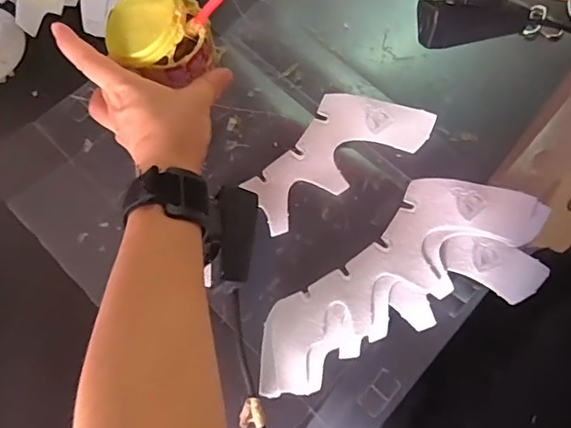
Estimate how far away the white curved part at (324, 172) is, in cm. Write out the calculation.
Endpoints: (265, 219), (433, 113)
Real size ≈ 16.0 cm
Size in the image = √((433 - 265)² + (219 - 113)²) = 199 px
Focal length ≈ 510 px
Depth = focal length · real size / size in the image = 510 · 16.0 / 199 = 41.0 cm
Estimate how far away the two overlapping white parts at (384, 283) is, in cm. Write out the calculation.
Endpoints: (262, 339), (550, 210)
Real size ≈ 22.7 cm
Size in the image = √((550 - 262)² + (339 - 210)²) = 316 px
Depth = focal length · real size / size in the image = 510 · 22.7 / 316 = 36.6 cm
